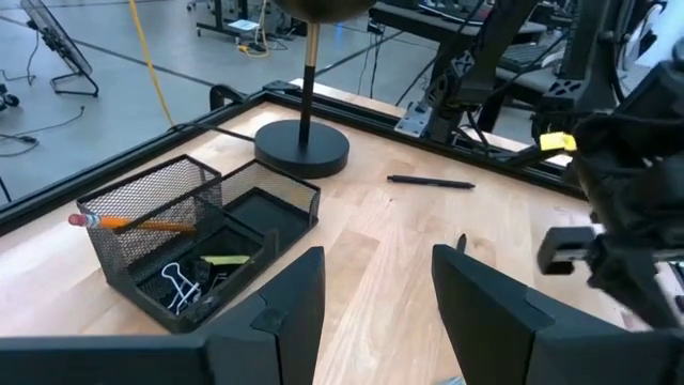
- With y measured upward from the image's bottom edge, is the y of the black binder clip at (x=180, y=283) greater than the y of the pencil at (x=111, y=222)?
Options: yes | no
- no
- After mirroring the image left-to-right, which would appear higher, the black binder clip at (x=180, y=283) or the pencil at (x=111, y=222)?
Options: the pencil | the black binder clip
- the pencil
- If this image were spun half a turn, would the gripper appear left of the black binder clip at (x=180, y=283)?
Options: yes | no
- yes
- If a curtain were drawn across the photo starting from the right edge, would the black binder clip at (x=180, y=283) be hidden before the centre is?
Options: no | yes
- no
